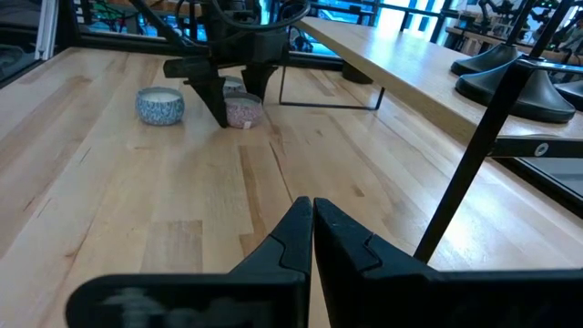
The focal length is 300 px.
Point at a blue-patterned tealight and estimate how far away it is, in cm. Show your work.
Position in the image: (158, 100)
Edge pixels: (136, 106), (184, 106)
Span in pixels = 184 - 136 = 48 px
Physical span ≈ 5.9 cm
Distance = focal length × physical span / span in pixels = 300 × 5.9 / 48 = 36.9 cm
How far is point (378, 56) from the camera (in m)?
0.260
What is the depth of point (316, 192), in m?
0.323
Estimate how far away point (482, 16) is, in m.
3.402
